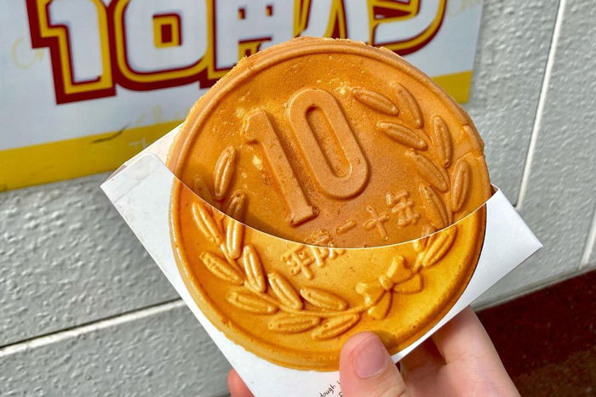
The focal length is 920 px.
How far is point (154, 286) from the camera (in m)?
0.404
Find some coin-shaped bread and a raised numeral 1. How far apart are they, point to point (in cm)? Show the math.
Coin-shaped bread: at (326, 201), depth ≈ 29.9 cm
Raised numeral 1: at (279, 166), depth ≈ 29.4 cm
Difference across the image ≈ 1.9 cm
Depth difference = 29.9 - 29.4 = 0.5 cm
Straight-line distance = √(difference across the image² + depth difference²) = √(1.9² + 0.5²) = 2.0 cm
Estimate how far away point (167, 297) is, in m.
0.410
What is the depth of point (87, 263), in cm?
38.0
